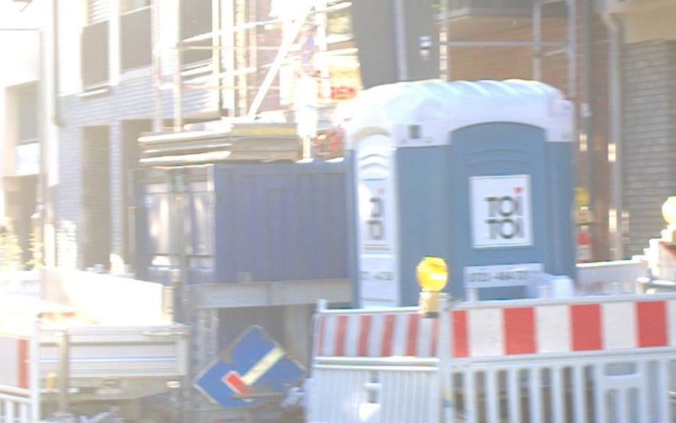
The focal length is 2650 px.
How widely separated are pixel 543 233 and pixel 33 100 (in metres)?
29.7

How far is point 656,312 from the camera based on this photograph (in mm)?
14567

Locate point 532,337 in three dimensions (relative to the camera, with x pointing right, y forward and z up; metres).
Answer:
(1.05, 14.26, -0.67)

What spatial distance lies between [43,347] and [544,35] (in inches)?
464

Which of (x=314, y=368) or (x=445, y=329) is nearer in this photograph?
(x=445, y=329)

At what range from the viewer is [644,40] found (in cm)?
2250

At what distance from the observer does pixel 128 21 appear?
129ft

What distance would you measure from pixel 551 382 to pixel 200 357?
6.80 feet

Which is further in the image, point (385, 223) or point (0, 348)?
point (385, 223)

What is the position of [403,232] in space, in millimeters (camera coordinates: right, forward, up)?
(405, 16367, -129)

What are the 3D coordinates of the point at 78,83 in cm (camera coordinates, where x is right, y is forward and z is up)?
(-412, 4189, 201)

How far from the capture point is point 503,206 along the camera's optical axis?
16057 mm

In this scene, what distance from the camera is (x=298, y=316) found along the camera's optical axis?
18182 mm

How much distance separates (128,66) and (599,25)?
1750 cm

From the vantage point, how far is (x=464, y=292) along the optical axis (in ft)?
49.0

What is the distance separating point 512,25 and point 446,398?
31.9 feet

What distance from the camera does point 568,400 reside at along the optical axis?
14.4 m

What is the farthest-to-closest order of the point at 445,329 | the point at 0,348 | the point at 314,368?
the point at 314,368 > the point at 445,329 > the point at 0,348

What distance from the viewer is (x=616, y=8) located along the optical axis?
23.0 m

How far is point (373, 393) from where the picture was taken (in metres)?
16.1

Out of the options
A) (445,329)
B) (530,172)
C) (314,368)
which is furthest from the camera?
(314,368)

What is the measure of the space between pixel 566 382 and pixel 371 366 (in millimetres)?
2009

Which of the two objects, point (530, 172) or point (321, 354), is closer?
point (530, 172)
